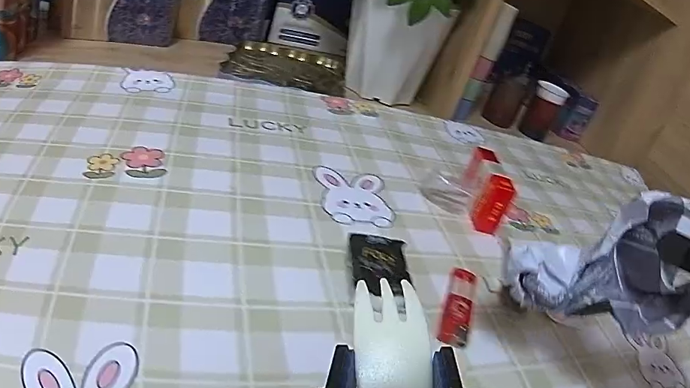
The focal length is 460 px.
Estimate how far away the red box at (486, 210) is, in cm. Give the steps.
Actual span ≈ 6.5 cm
Edge pixels: (476, 230), (505, 174)
Span in the image = √((505 - 476)² + (230 - 174)²) = 63 px
Depth = focal length · actual span / span in the image = 460 · 6.5 / 63 = 47.5 cm
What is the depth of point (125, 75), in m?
0.495
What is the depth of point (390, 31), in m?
0.658
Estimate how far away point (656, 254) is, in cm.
23.8
